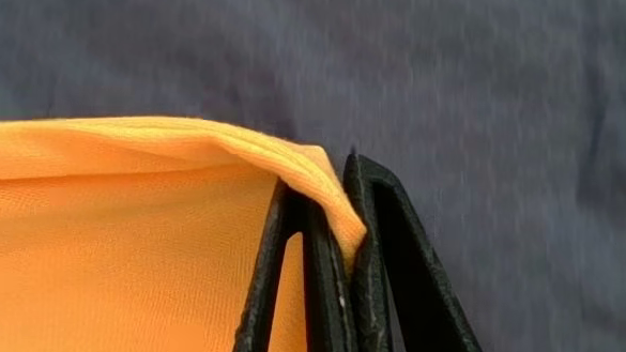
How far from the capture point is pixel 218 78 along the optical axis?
0.17 m

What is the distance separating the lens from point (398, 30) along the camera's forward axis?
0.543ft

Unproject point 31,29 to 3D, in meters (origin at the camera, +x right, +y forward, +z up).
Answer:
(-0.072, 0.174, 0.038)

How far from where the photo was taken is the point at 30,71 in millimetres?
172

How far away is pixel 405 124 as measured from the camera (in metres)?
0.16

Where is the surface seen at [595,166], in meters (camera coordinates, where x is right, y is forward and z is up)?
(0.061, 0.153, 0.002)

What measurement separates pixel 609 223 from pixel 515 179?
0.02m

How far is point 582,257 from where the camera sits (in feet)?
0.49

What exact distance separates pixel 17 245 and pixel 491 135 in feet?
0.36

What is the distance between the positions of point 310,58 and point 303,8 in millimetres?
13

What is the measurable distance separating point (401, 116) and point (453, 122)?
0.01 m

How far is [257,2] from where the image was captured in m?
0.17

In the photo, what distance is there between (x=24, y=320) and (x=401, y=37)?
0.11 m

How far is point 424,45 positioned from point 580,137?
4.1 cm

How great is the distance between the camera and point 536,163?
6.12 inches

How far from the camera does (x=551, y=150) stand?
0.510 feet

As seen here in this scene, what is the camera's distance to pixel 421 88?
0.16 meters

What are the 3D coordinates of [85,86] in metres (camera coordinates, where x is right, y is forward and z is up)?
(-0.057, 0.170, 0.022)
